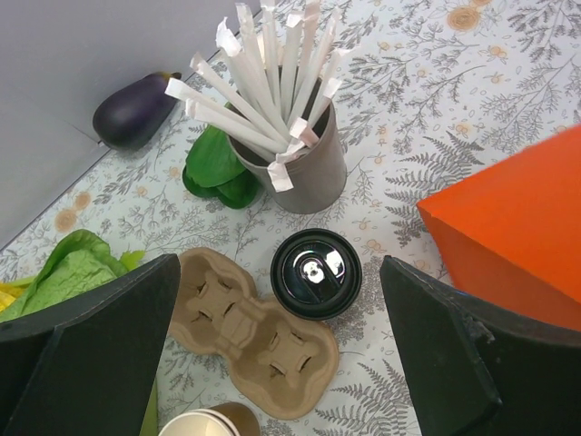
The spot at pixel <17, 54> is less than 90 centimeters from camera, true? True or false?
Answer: True.
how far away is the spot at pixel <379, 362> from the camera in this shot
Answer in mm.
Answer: 396 millimeters.
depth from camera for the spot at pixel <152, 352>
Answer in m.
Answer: 0.122 meters.
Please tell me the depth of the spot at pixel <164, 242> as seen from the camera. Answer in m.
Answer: 0.500 meters.
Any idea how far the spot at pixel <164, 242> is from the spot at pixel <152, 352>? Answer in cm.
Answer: 39.7 centimeters.
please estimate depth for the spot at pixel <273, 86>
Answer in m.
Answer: 0.344 meters.
